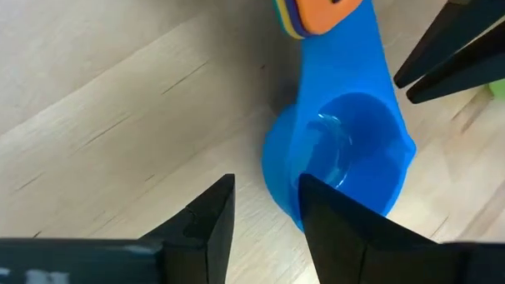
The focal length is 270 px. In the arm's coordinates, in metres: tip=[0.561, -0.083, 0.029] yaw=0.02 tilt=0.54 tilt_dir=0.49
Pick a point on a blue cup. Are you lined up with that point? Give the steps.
Blue cup: pixel (342, 97)
Where the gripper would land: (240, 172)
Error right in the image ≈ 0.031 m
Error up in the image ≈ 0.035 m
Image right, in the arm's axes = (cos(yaw), sin(yaw)) = (cos(0.02), sin(0.02)) = (1.000, 0.020)
Image up, in the arm's axes = (-sin(yaw), cos(yaw)) = (-0.020, 1.000)
Move = error right · image right + error up · image up = 0.031 · (1.000, 0.020) + 0.035 · (-0.020, 1.000) = (0.030, 0.036) m
New position = tip + move = (0.561, -0.083) + (0.030, 0.036) = (0.591, -0.047) m
Length of the move = √(0.030² + 0.036²) = 0.047 m
Lined up (within 0.02 m)? 0.047 ≥ 0.02, so no
